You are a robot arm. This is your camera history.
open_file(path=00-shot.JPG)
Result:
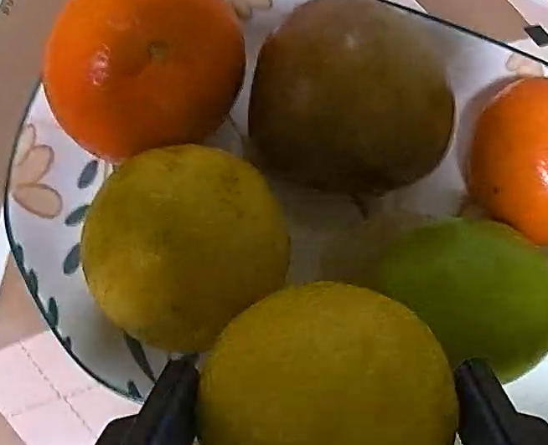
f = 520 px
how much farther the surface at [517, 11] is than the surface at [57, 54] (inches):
3.6
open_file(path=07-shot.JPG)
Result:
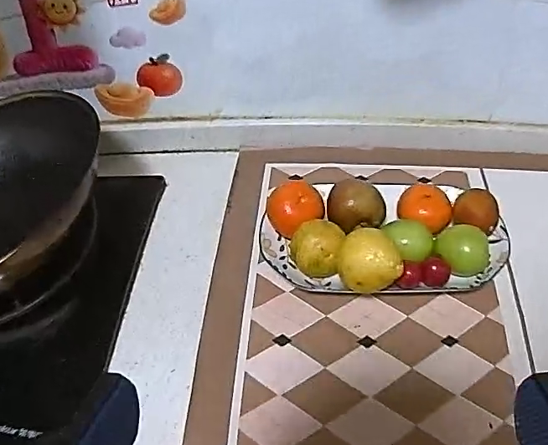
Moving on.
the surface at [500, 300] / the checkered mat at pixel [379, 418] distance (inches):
7.5
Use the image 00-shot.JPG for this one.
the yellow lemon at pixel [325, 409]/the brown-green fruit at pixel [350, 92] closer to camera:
yellow lemon
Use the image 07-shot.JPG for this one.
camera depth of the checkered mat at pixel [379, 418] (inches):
17.0
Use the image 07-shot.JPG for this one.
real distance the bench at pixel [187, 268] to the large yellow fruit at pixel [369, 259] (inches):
8.5
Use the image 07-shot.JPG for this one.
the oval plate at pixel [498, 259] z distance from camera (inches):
20.4
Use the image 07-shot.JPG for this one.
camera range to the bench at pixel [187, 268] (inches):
22.6
